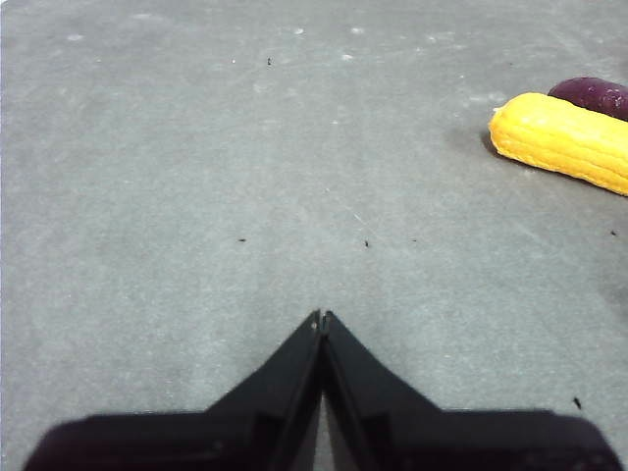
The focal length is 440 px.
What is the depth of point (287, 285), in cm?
23.3
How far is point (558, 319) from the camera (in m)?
0.22
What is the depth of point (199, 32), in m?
0.48
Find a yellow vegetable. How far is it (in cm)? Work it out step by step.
Location: (559, 142)
Endpoints: (554, 171), (574, 106)
Apparent size = √((574 − 554)² + (171 − 106)²) = 68 px
Physical size ≈ 4.2 cm
Distance from the camera = focal length × physical size / apparent size = 440 × 4.2 / 68 = 27.2 cm
